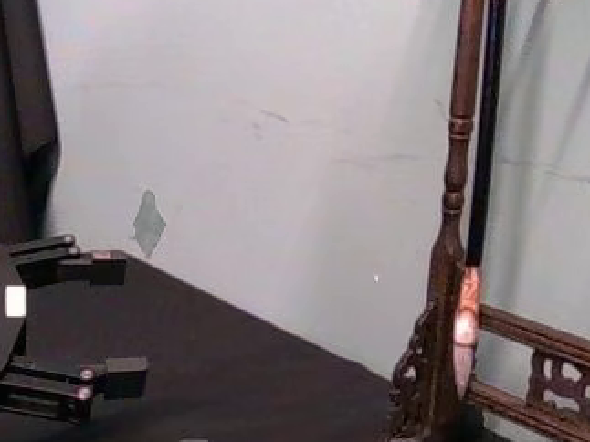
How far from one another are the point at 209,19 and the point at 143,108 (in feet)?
0.497

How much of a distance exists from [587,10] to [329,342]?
1.028ft

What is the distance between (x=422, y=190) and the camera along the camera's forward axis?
0.492 m

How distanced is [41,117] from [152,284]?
1.025ft

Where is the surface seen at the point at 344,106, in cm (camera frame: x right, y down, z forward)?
(3.6, -8.4, 53.6)

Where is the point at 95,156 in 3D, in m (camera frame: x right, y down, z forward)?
(-0.239, -0.077, 0.855)

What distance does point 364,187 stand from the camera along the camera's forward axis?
53.2 centimetres

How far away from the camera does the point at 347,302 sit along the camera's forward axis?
0.563 metres

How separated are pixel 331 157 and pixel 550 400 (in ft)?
0.827

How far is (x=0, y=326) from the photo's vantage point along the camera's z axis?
11.85 inches

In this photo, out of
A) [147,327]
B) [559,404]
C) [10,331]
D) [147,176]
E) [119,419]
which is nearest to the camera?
[10,331]

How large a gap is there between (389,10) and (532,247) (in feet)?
0.604

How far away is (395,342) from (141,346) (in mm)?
207

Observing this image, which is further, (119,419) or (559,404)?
(119,419)

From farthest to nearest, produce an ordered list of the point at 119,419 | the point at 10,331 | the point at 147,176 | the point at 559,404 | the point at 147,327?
the point at 147,176 → the point at 147,327 → the point at 119,419 → the point at 559,404 → the point at 10,331

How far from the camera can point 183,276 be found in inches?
29.29

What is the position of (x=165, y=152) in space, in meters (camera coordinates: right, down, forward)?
(-0.133, -0.070, 0.735)

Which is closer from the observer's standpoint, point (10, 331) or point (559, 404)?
point (10, 331)

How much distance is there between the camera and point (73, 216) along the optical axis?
36.57 inches

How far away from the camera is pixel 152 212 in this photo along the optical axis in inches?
30.52

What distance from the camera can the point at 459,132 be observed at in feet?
1.248

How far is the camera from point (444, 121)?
18.48 inches
